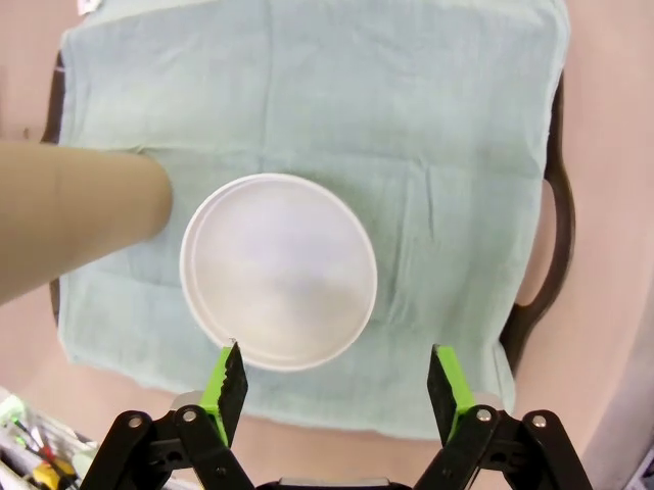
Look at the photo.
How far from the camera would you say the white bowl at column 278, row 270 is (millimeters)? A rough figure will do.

Roughly 249 millimetres.

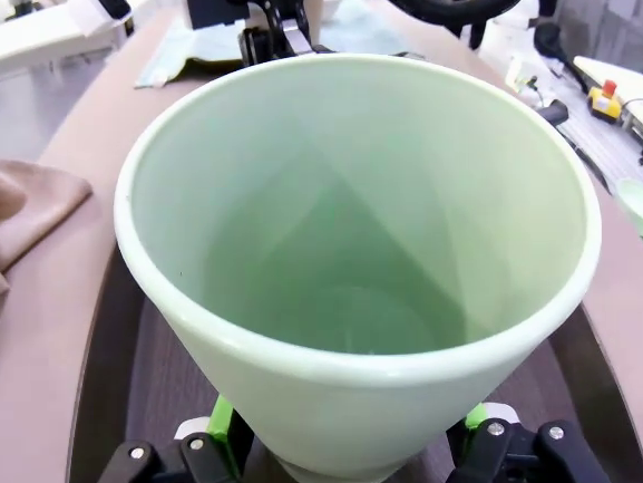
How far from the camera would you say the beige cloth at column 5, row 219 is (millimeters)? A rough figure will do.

Roughly 284 millimetres.

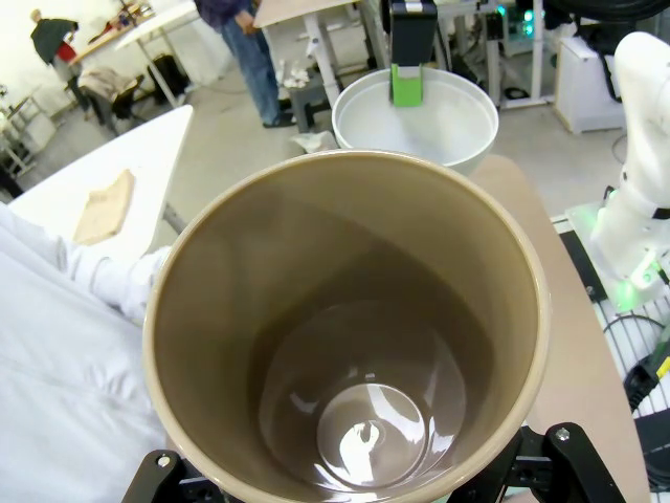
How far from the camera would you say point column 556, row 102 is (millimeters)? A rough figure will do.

Roughly 1861 millimetres.

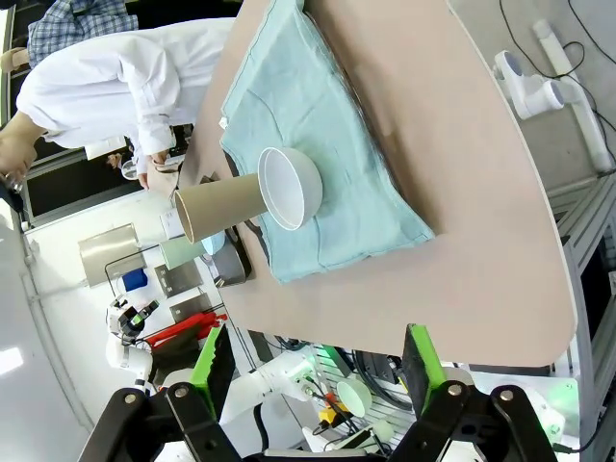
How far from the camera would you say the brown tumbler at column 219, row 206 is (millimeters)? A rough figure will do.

Roughly 508 millimetres.

